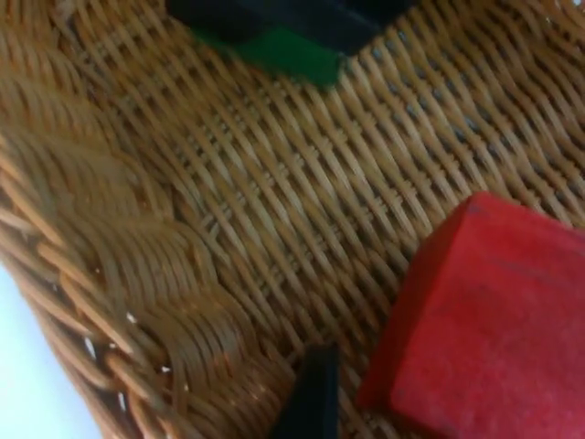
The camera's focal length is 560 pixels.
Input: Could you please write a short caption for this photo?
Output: A close-up view of a woven wicker basket with colourful objects inside.
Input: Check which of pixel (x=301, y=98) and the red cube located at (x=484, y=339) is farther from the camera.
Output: pixel (x=301, y=98)
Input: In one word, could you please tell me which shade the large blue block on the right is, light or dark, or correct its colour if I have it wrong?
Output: Red
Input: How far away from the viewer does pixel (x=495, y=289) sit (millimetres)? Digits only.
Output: 112
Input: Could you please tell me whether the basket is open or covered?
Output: The basket is open, so its inside can be seen.
